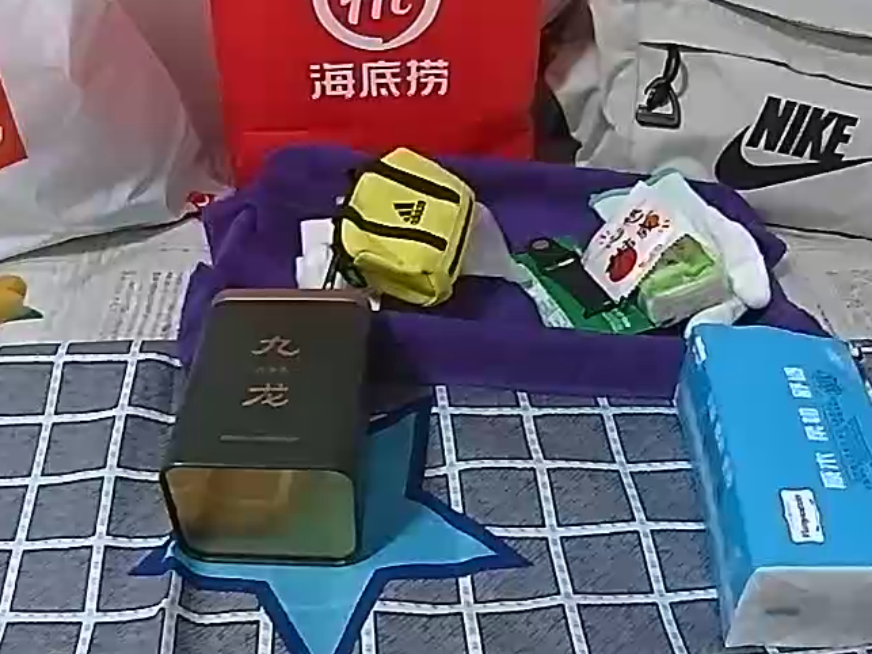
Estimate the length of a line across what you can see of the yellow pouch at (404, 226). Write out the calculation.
True span ≈ 7.2 cm
Edges: (344, 202), (464, 250)
Span in the image = √((464 - 344)² + (250 - 202)²) = 129 px
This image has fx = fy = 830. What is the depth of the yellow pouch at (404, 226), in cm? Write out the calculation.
Depth = focal length · true span / span in the image = 830 · 7.2 / 129 = 46.3 cm
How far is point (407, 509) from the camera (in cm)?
38.3
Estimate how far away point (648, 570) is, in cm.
36.2
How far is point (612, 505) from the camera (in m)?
0.387
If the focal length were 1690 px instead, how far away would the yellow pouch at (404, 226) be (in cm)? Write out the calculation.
Depth = focal length · true span / span in the image = 1690 · 7.2 / 129 = 94.3 cm
